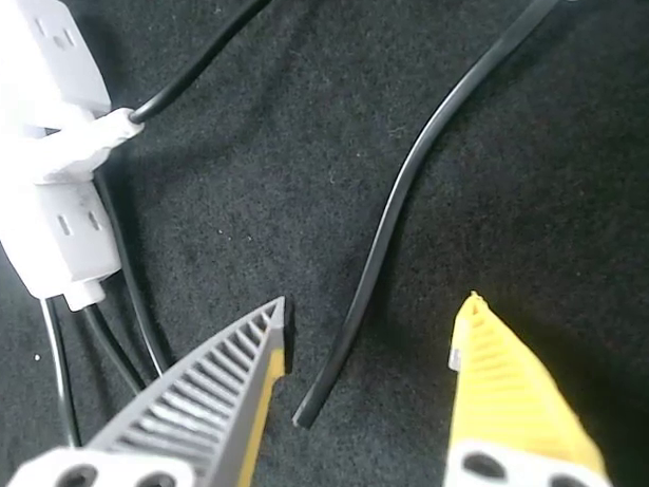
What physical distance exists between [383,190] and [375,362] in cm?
4.9

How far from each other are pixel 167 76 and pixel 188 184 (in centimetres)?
4.0

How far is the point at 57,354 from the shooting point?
6.61 inches

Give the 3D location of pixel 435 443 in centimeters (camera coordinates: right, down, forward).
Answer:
(3.0, 5.3, 13.1)

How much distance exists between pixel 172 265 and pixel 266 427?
6.2cm

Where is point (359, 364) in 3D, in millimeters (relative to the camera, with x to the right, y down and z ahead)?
(10, 35, 139)

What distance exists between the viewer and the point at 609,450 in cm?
11.7

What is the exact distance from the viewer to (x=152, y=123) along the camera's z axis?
170 mm

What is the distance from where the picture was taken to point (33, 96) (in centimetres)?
15.5

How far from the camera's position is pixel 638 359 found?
0.116 meters

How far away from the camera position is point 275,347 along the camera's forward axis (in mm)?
111

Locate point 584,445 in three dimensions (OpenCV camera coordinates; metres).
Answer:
(0.041, 0.032, 0.078)

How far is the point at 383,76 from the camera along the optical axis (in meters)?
0.141

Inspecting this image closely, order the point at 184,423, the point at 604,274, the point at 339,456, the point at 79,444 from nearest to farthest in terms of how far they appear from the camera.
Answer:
1. the point at 184,423
2. the point at 604,274
3. the point at 339,456
4. the point at 79,444

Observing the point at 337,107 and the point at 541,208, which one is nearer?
the point at 541,208

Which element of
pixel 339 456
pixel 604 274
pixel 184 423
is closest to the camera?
pixel 184 423

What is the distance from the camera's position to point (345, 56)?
0.478ft

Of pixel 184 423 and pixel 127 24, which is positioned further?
pixel 127 24

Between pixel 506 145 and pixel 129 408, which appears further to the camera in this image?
pixel 506 145

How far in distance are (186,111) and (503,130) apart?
10.3cm

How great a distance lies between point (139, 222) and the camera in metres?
0.169

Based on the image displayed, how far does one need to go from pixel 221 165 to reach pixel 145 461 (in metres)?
0.105

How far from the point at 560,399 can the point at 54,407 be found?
17.3cm
